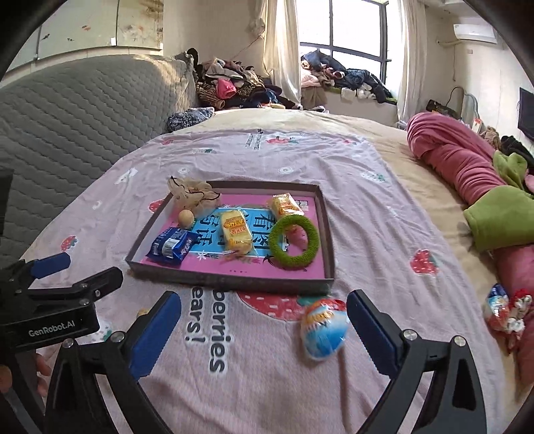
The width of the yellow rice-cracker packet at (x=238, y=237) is 1.5 inches.
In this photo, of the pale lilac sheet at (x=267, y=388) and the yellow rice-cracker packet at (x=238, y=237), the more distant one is the yellow rice-cracker packet.
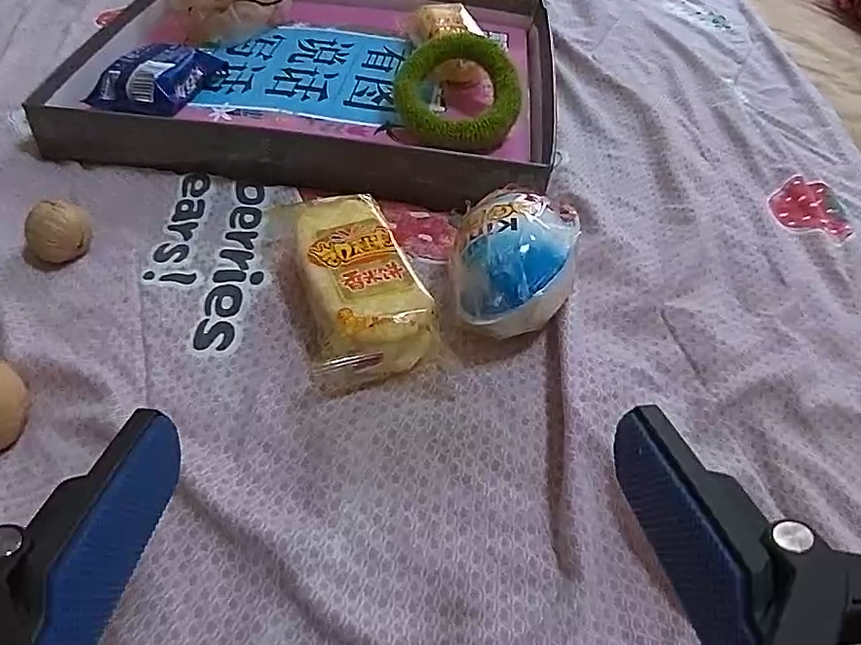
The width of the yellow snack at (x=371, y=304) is 1.5 inches.
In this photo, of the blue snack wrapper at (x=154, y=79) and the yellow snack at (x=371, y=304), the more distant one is the blue snack wrapper.
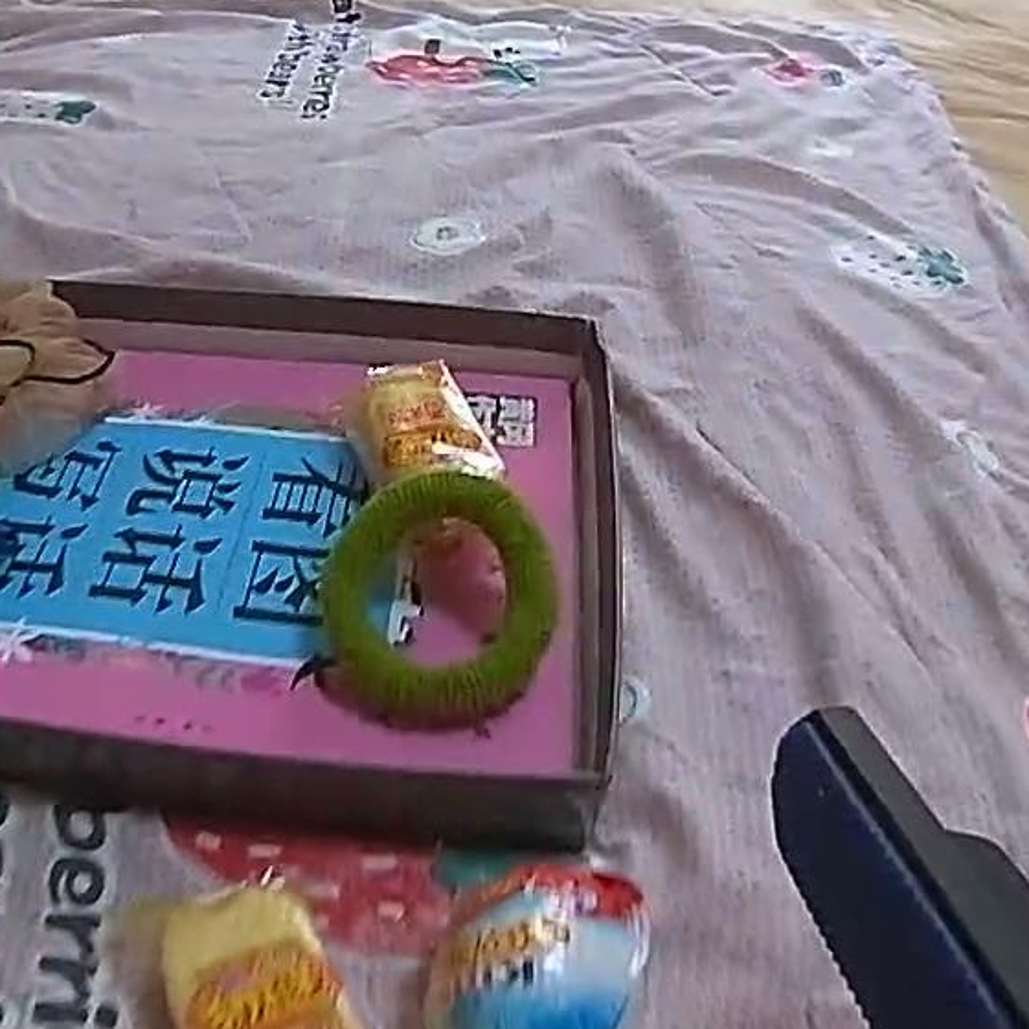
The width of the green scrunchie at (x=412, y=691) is 2.8 inches.
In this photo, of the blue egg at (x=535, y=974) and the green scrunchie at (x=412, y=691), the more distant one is the green scrunchie.
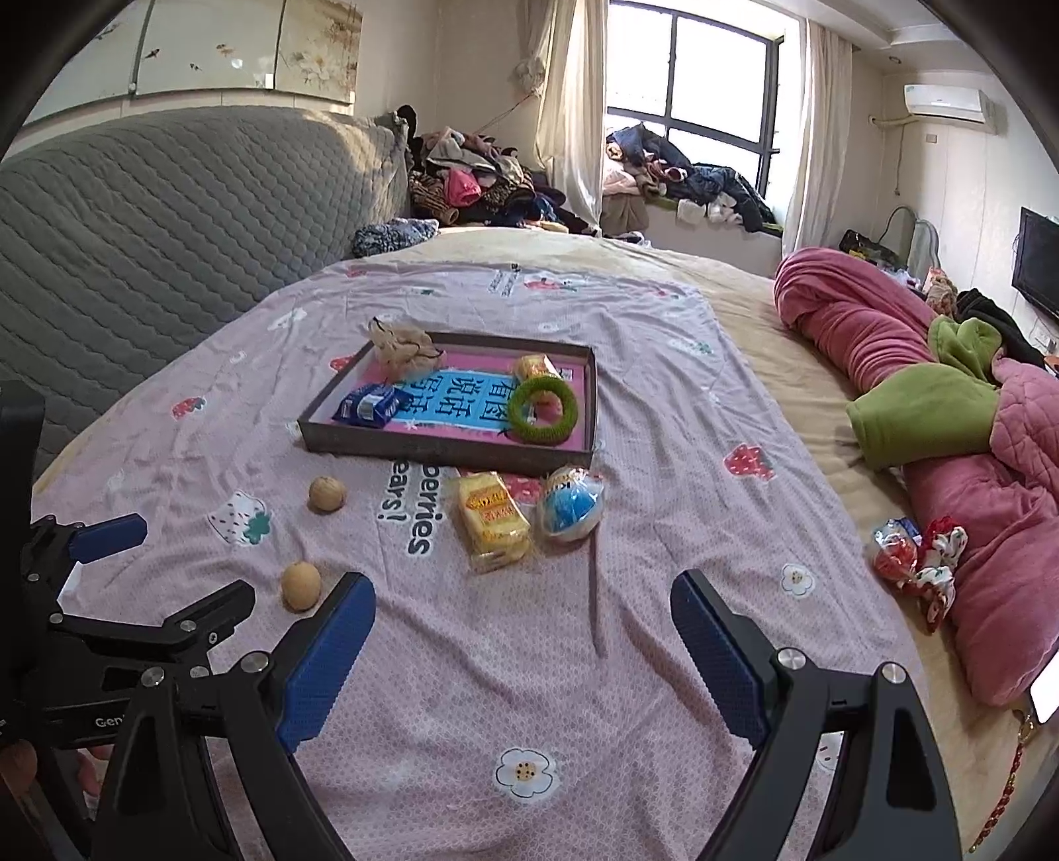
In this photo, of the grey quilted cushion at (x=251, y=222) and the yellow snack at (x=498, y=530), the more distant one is the grey quilted cushion.
